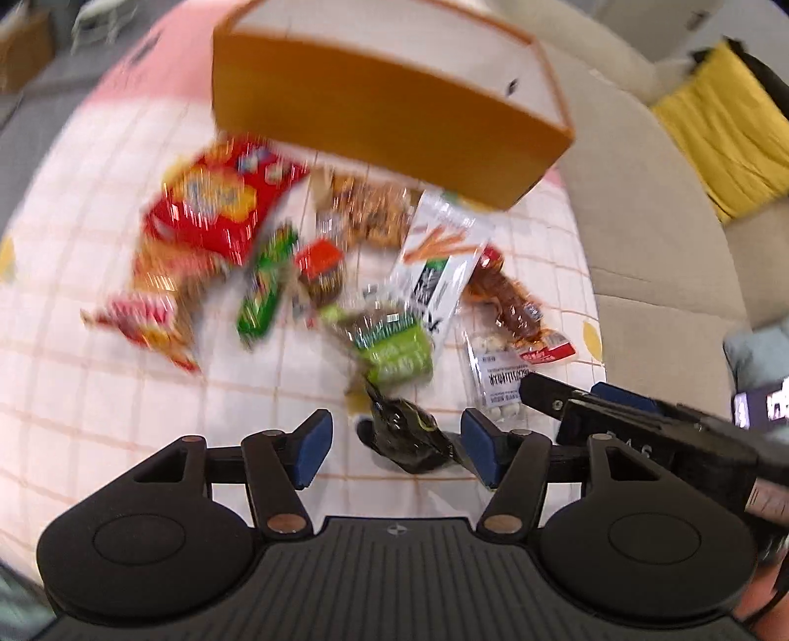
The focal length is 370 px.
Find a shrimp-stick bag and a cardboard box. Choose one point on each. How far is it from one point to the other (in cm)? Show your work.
Shrimp-stick bag: at (445, 243), depth ≈ 27.2 cm
Cardboard box: at (434, 92), depth ≈ 22.3 cm
Offset in the image plane ≈ 10.5 cm
Depth offset = 27.2 - 22.3 = 4.9 cm
Total distance = sqrt(offset in the image plane^2 + depth offset^2) = sqrt(10.5^2 + 4.9^2) = 11.6 cm
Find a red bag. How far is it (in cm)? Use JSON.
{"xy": [215, 208], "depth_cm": 21.9}
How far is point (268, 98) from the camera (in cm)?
23.4
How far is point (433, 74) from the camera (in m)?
0.209
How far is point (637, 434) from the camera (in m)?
0.127
